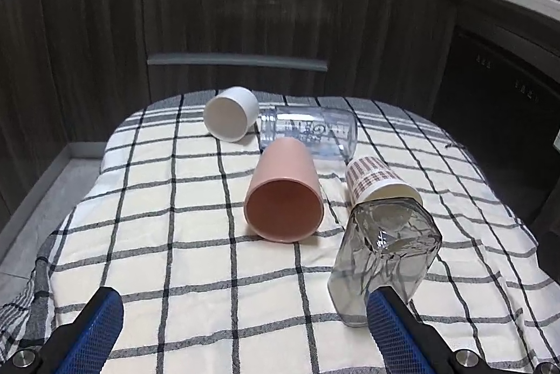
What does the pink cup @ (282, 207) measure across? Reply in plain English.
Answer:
A grasp on the pink cup @ (282, 207) requires a jaw opening of about 6.5cm.
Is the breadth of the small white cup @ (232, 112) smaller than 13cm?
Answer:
Yes.
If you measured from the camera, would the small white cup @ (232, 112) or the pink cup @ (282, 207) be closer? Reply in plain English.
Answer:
Comparing the small white cup @ (232, 112) with the pink cup @ (282, 207), the nearer to the camera is the pink cup.
